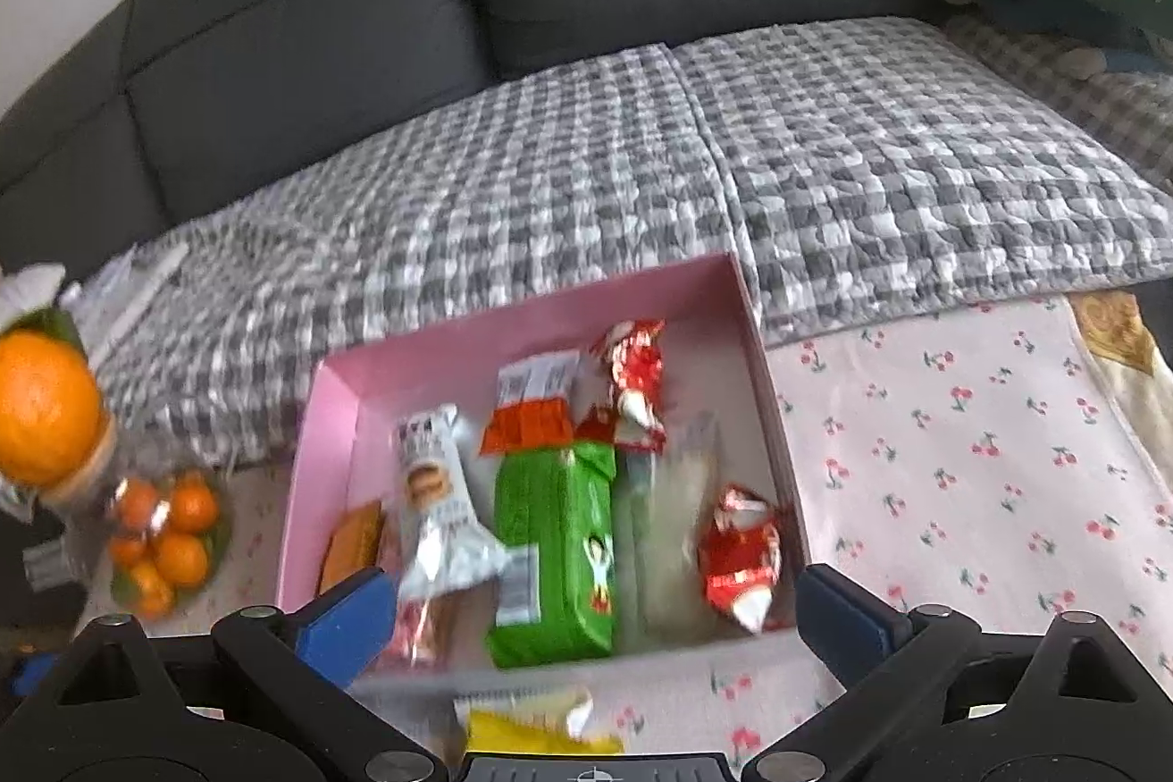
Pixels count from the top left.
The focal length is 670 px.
In the real world, the longest dimension of the green packet at [553, 494] is about 94 mm.
The physical width of the green packet at [553, 494] comes out to 44 mm.
The green packet at [553, 494] sits 286 mm from the camera.
